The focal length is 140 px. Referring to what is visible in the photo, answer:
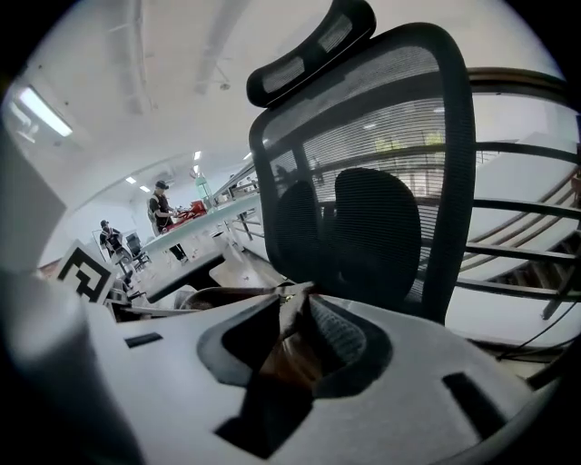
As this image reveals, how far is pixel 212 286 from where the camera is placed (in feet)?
1.157

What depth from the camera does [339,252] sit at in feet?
0.804

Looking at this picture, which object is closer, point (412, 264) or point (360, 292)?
point (412, 264)

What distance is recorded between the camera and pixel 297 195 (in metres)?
0.296

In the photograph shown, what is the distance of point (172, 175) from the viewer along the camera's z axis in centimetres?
333.8

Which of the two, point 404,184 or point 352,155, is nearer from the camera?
point 404,184

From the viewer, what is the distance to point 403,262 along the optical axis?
164 mm

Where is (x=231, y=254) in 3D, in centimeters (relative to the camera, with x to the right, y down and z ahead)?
(-91.6, 39.0, 198.4)

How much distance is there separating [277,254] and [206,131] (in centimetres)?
381.0

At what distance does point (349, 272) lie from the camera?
0.770ft

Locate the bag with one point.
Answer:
[289,350]

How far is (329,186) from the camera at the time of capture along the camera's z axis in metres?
0.236

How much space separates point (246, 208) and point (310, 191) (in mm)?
667

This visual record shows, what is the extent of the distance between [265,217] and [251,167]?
33.24 inches

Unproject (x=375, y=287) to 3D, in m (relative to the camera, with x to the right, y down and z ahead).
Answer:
(0.142, 0.099, 0.201)

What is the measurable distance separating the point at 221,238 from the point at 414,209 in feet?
9.526

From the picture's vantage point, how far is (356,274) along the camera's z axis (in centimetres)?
22.5

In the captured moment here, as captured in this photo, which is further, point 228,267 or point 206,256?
point 228,267
